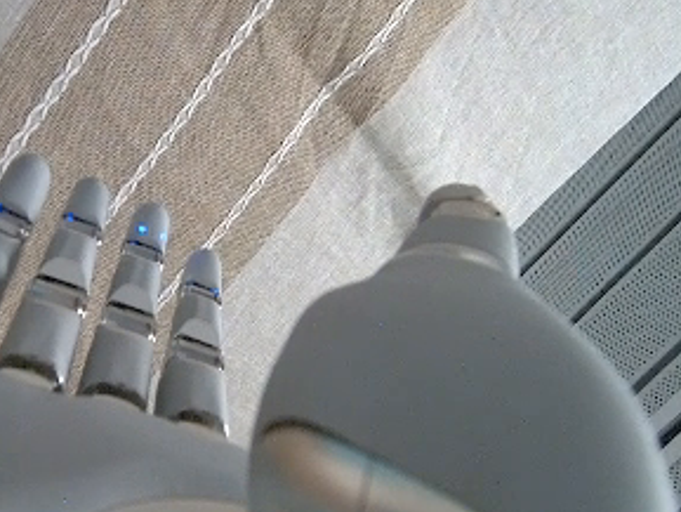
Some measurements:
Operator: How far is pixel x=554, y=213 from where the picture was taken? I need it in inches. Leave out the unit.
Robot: 64.1
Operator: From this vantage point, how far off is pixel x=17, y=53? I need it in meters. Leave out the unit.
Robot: 0.404
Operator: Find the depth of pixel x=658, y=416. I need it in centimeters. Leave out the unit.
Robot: 126.3
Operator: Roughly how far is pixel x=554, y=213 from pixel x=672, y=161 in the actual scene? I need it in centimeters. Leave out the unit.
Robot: 25.7
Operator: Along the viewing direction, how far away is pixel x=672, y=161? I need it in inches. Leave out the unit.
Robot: 61.4
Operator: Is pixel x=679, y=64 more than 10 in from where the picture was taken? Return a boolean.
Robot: true
